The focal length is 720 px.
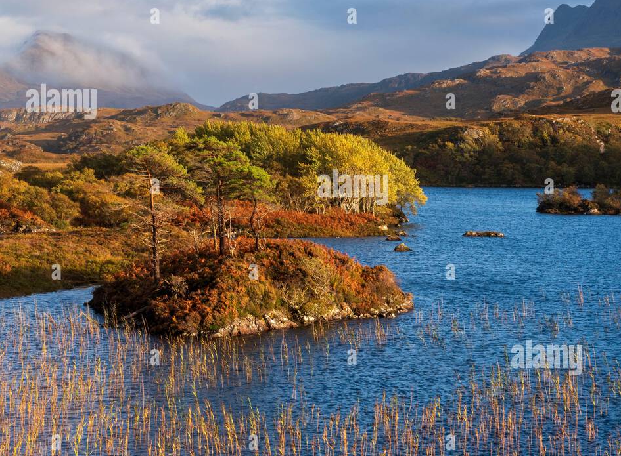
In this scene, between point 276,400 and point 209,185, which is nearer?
point 276,400

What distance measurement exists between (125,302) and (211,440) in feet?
75.4

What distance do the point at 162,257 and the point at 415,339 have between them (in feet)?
77.9

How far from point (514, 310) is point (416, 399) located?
2032 centimetres

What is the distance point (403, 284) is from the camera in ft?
196

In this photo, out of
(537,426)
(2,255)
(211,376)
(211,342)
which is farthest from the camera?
(2,255)

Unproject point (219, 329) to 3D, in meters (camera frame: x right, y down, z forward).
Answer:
(-5.19, 5.81, 41.59)

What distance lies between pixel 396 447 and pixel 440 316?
22472 mm

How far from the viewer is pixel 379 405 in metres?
29.6

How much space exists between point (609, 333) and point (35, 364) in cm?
3162

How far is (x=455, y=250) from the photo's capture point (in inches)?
3117

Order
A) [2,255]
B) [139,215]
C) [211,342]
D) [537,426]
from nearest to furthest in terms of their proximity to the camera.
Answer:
1. [537,426]
2. [211,342]
3. [139,215]
4. [2,255]

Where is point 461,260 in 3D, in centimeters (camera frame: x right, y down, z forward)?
(1531, 334, 7234)

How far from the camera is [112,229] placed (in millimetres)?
81251

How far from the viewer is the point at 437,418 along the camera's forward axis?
2813cm

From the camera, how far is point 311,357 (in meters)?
37.2

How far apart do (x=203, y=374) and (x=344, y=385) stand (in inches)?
262

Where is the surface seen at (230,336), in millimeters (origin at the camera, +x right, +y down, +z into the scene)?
(-4539, 6202, 41434)

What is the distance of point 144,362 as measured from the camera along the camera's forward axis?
35983 millimetres

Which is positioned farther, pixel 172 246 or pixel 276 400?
pixel 172 246

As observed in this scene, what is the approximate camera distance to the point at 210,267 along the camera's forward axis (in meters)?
46.3

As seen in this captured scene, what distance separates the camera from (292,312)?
149 ft
